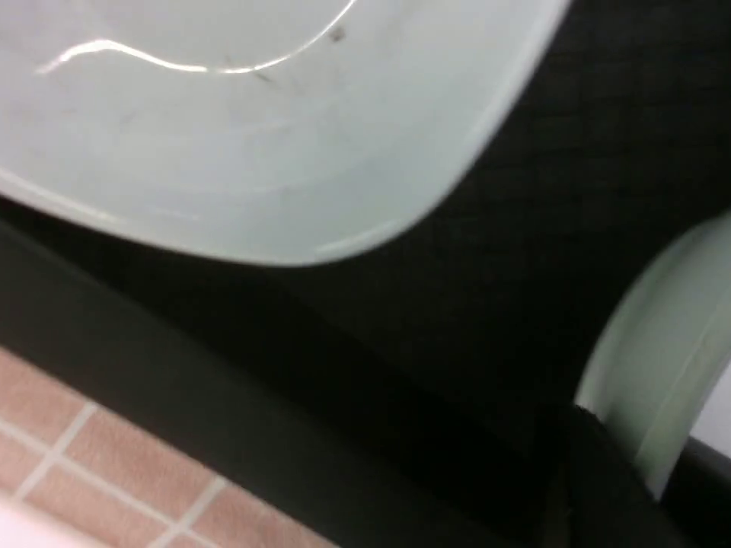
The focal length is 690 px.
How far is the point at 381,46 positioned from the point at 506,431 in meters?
0.103

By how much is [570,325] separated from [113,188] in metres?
0.110

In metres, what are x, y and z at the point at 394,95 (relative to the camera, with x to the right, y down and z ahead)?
(0.006, -0.035, 0.135)

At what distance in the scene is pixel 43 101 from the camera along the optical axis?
13.0cm

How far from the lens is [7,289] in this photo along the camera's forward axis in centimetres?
13.0

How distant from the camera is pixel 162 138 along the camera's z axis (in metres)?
0.137

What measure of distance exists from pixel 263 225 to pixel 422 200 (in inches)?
1.25

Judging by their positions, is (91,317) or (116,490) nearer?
(91,317)

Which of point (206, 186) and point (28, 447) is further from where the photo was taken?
point (28, 447)

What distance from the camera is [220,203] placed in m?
0.136

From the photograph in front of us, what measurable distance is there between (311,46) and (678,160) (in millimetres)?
85

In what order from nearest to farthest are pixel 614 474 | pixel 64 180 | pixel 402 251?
1. pixel 614 474
2. pixel 64 180
3. pixel 402 251

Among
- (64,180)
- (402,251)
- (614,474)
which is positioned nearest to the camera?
(614,474)

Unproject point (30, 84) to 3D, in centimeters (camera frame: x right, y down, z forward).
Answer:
(-6.4, -3.6, 12.9)

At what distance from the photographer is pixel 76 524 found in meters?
0.183

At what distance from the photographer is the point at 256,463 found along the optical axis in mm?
150

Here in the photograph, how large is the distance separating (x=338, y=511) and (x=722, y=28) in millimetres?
132

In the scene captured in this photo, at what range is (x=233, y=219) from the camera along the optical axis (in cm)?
13.6

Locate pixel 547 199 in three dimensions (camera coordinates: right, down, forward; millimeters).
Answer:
(41, -17, 158)

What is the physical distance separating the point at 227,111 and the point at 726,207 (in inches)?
4.51

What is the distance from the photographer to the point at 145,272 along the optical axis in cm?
14.0

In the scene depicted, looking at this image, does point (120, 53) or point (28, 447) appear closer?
point (120, 53)

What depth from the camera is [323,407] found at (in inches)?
5.96
